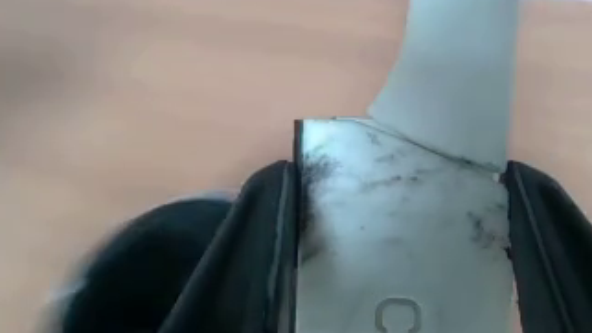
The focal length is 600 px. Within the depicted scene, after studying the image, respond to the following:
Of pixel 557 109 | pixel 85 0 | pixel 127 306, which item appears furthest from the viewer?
pixel 85 0

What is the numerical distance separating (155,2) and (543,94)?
508 mm

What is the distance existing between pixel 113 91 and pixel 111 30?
0.111 metres

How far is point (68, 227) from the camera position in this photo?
633 mm

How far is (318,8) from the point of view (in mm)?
743

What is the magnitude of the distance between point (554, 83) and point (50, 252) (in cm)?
53.1

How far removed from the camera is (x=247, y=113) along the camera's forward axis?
2.199 ft

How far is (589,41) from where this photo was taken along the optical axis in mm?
606

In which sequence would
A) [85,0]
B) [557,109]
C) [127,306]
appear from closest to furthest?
[127,306] → [557,109] → [85,0]

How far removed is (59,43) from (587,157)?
2.145 ft

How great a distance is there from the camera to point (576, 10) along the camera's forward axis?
0.629 m

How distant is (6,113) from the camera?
758 mm

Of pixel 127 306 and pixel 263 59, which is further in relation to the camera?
pixel 263 59

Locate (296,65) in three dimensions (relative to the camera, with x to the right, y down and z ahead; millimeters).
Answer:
(2, -115, 698)

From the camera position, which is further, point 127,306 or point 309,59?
point 309,59

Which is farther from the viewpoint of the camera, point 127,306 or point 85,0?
point 85,0

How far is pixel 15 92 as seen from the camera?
77.7 centimetres

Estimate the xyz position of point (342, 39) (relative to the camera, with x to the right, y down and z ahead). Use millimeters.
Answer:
(55, -146, 700)

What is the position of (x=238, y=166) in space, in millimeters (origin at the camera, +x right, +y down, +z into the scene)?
(-57, 0, 618)

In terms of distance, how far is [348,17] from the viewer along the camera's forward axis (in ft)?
2.341

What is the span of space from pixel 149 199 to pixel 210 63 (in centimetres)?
19.3

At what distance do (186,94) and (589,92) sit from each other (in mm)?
436

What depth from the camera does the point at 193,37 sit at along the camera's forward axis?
76.5cm
